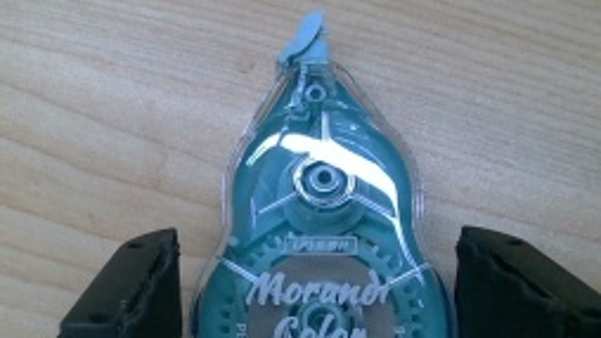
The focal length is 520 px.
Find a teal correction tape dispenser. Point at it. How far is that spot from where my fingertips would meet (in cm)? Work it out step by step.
Where the fingertips would meet: at (314, 256), depth ≈ 11.2 cm
Teal correction tape dispenser: at (325, 325), depth ≈ 9.6 cm
Forward = object depth - fingertip depth = 9.6 - 11.2 = -1.6 cm
Right of the fingertips ≈ 0.1 cm
Down from the fingertips ≈ 1.2 cm
Distance = √(forward² + right² + down²) = √((-1.6)² + 0.1² + 1.2²) = 2.0 cm
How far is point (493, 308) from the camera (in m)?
0.080
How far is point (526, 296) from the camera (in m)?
0.072
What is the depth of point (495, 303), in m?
0.080
